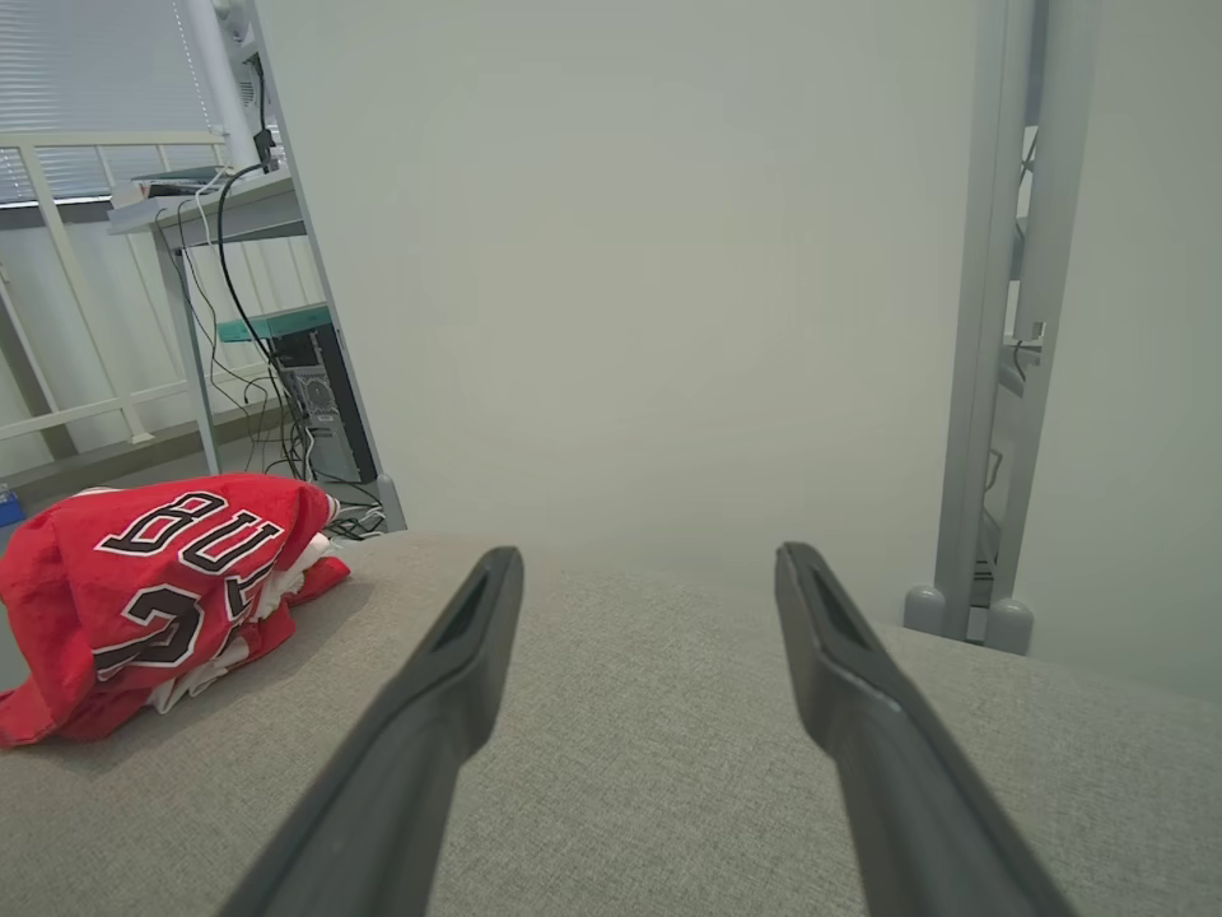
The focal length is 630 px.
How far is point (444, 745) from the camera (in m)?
0.074
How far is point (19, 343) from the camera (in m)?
1.951
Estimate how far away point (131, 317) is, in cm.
202.1
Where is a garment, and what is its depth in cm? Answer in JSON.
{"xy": [140, 571], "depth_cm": 33.1}
